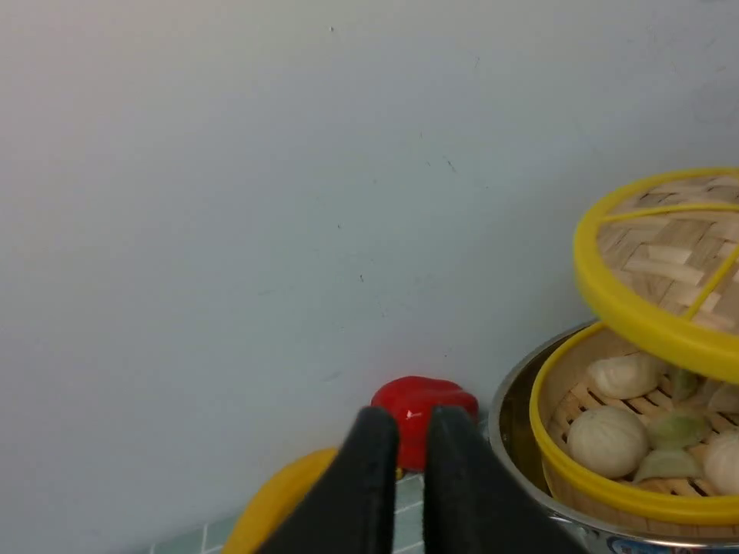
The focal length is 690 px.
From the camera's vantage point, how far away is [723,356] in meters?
0.32

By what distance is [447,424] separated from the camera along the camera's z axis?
10.6cm

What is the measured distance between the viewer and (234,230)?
556 mm

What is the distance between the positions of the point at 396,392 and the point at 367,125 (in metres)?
0.23

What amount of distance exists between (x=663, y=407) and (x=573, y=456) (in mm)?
68

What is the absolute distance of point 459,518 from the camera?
0.08m

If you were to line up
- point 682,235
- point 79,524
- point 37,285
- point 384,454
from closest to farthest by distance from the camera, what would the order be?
point 384,454
point 682,235
point 37,285
point 79,524

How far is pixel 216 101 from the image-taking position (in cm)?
52.1

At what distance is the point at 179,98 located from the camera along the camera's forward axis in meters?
0.52

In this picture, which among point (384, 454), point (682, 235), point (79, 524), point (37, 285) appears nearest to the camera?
point (384, 454)

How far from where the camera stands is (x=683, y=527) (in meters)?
0.37

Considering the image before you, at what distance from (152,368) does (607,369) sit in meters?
0.36

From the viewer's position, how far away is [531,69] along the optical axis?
1.790ft

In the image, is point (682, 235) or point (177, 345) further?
point (177, 345)

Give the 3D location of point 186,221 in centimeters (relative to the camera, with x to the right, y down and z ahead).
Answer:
(-14.2, -4.3, 54.8)

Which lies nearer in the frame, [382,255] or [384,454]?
[384,454]

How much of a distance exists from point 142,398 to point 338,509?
548 millimetres

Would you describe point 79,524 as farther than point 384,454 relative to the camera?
Yes

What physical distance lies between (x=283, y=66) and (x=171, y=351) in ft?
0.81

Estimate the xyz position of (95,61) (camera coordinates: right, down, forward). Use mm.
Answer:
(-192, -152, 500)

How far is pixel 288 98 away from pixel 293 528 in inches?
18.93

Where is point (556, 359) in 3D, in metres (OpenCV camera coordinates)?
(0.136, 0.060, 0.501)

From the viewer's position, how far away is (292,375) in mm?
606
